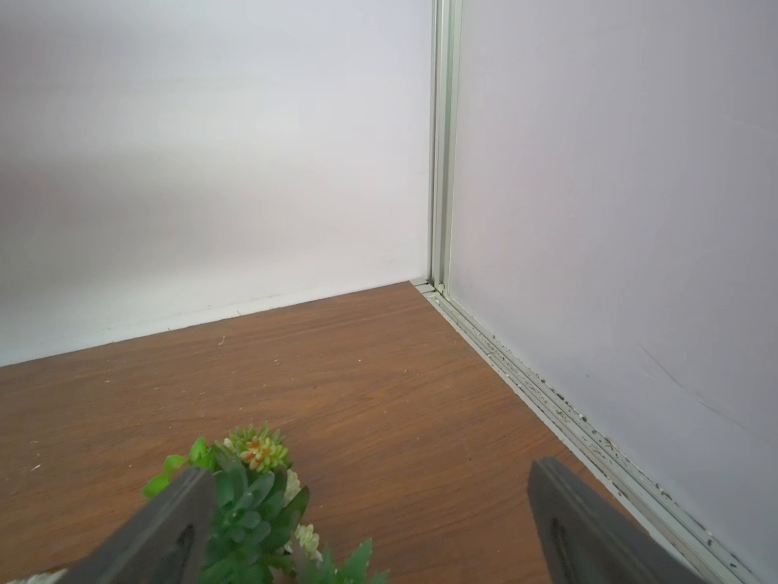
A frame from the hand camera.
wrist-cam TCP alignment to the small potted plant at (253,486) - 5.8 cm to the left, then 8.1 cm down
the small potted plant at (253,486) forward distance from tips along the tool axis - 5.3 cm
